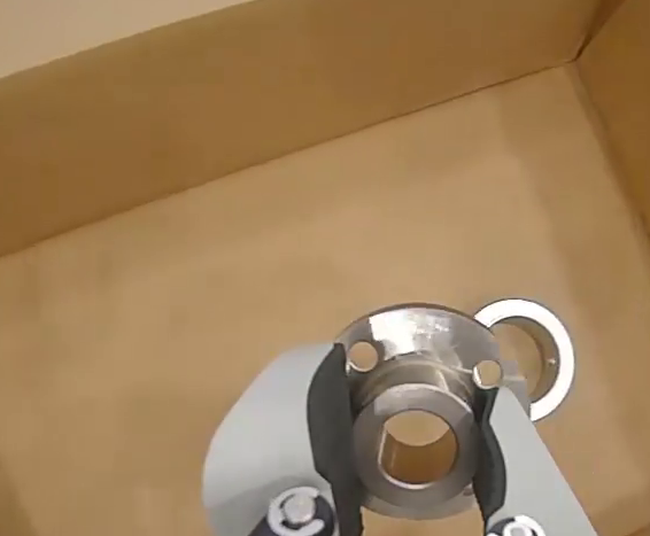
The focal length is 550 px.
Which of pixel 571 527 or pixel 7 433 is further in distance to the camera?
pixel 7 433

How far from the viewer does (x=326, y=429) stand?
10.5 centimetres

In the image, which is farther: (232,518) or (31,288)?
(31,288)

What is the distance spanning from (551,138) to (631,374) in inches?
4.22

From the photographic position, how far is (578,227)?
231 mm

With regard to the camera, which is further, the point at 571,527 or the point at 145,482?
the point at 145,482

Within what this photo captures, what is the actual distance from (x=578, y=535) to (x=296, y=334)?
148 mm

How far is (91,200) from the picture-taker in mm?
214

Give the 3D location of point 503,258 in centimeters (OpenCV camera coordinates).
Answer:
(7.4, -0.5, 22.8)

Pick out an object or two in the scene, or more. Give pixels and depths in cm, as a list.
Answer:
- metal flanged bushing (412, 389): 11.4 cm

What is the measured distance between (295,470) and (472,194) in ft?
0.56

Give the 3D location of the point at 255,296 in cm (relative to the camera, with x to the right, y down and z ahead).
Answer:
(-2.7, 1.1, 22.1)

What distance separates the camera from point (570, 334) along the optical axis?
0.22 metres

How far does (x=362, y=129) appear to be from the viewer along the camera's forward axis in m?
0.24

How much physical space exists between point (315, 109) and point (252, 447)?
152 millimetres

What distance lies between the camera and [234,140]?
8.58 inches

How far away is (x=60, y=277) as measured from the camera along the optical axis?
220mm

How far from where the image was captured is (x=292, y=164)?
0.767 ft
